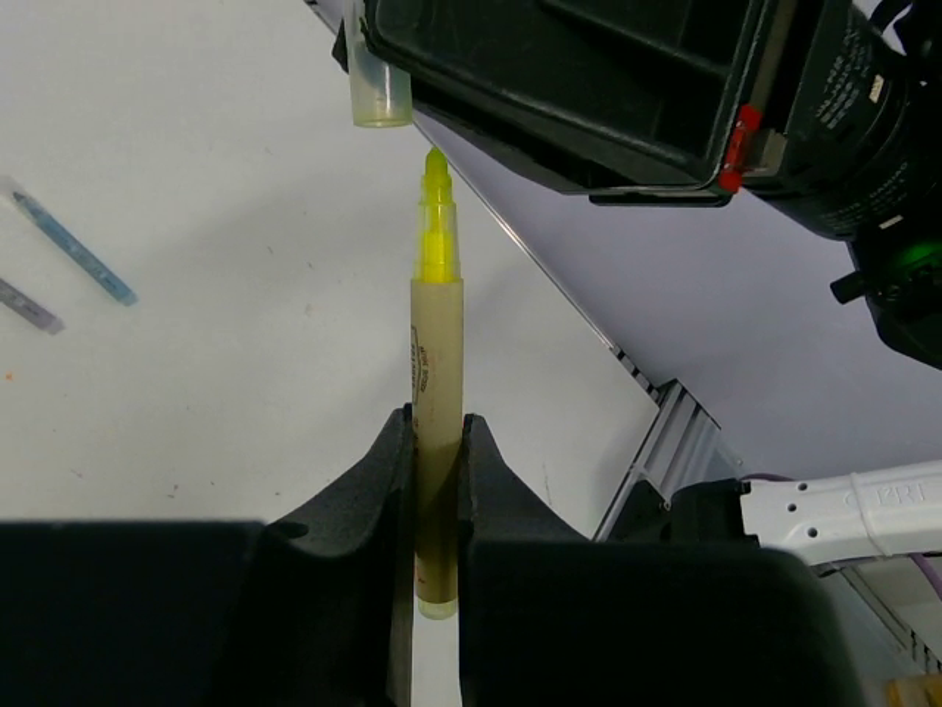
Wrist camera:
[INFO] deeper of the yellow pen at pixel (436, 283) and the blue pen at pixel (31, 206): the blue pen
